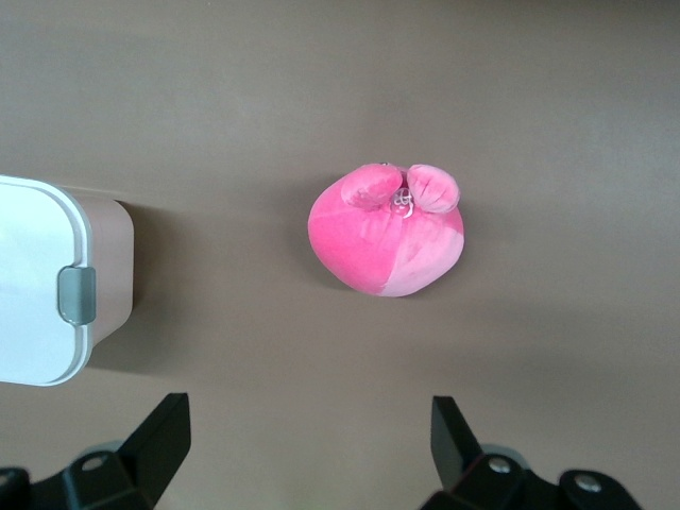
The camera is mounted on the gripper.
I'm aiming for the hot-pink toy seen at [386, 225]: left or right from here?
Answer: Right
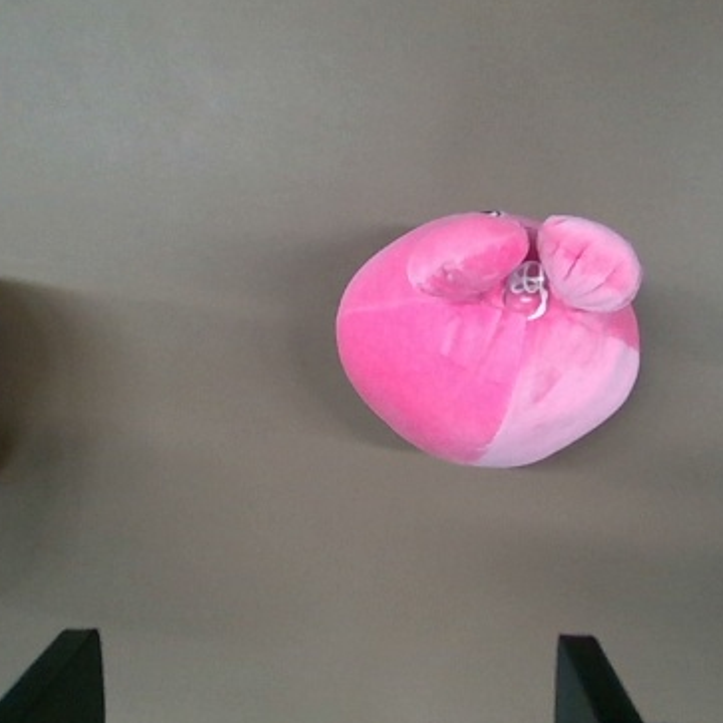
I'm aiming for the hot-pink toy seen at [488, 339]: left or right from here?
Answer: Right
